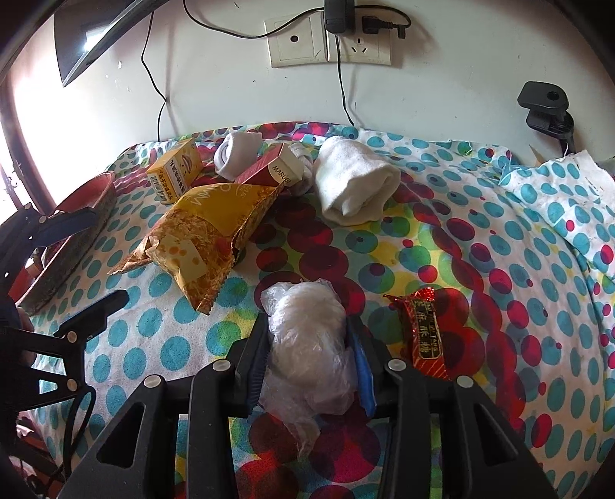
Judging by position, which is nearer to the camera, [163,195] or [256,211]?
[256,211]

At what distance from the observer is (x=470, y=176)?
225 mm

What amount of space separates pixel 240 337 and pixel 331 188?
0.393 ft

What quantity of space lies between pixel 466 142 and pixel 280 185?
29.6 centimetres

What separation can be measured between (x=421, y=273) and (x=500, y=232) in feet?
0.358

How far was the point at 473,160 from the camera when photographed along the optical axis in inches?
10.07

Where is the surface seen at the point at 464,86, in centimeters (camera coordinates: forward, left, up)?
(19.9, -21.4, 23.6)

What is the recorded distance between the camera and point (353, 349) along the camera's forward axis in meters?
0.096

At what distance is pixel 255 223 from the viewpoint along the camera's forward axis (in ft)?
0.565

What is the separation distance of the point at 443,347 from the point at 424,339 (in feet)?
0.078

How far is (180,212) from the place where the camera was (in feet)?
0.488

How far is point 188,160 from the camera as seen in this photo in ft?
0.851

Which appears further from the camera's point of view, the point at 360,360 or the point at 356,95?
the point at 356,95

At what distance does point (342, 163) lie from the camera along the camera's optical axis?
6.45 inches

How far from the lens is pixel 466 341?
0.108 metres

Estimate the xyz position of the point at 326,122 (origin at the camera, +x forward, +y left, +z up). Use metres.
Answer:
(0.310, -0.030, 0.207)

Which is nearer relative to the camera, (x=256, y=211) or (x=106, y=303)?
(x=106, y=303)

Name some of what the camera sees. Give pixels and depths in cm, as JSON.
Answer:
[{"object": "plastic bag", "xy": [308, 338], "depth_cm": 9.3}]
